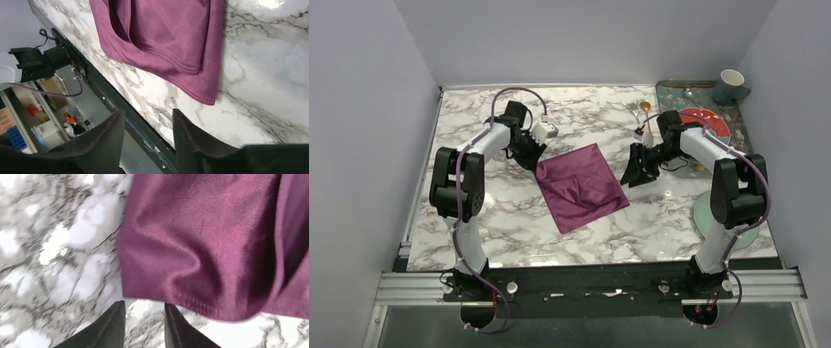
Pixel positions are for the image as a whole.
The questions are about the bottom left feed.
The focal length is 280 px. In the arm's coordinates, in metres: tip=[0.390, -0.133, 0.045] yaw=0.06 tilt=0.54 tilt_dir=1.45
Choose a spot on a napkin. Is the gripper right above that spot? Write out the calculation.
Napkin: pixel (230, 207)
Where the gripper would land: (140, 294)
Offset right in the picture ≈ 0.052 m
Offset up in the picture ≈ 0.050 m
Picture right, in the arm's axes = (cos(yaw), sin(yaw)) = (cos(0.06), sin(0.06)) = (0.998, 0.060)
Picture up, in the arm's axes = (-sin(yaw), cos(yaw)) = (-0.060, 0.998)
Move = offset right · picture right + offset up · picture up = 0.052 · (0.998, 0.060) + 0.050 · (-0.060, 0.998) = (0.049, 0.053) m
Goal = tip + move = (0.390, -0.133) + (0.049, 0.053) = (0.439, -0.080) m
Distance to move = √(0.049² + 0.053²) = 0.072 m
Lined up (within 0.02 m)? 0.072 ≥ 0.02, so no
